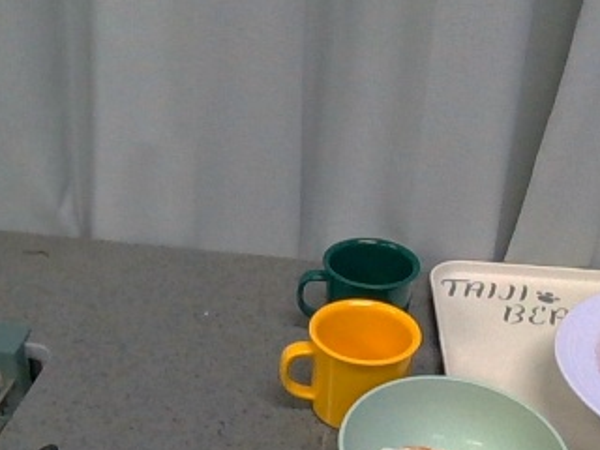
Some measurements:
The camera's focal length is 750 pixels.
Q: Suppose two copies of the tray located at 501,312 slid sideways at the same speed in opposite directions. Which way, left or right, is the one that exits the photo last going?
A: left
Q: If something struck the green mug located at 392,269 on its left as seen in the photo, would the green mug located at 392,269 move toward the middle or the edge of the frame?
A: the edge
Q: Would someone who claims the bowl located at 467,419 lies left of the image centre be mistaken?
A: yes
